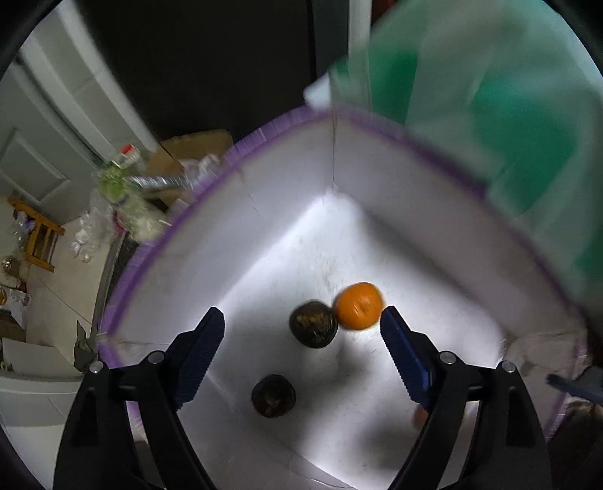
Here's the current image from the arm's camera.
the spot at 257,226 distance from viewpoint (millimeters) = 199
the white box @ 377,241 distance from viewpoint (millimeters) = 230
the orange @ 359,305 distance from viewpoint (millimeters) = 184
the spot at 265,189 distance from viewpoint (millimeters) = 177
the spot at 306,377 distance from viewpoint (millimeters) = 192
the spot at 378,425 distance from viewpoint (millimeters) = 169
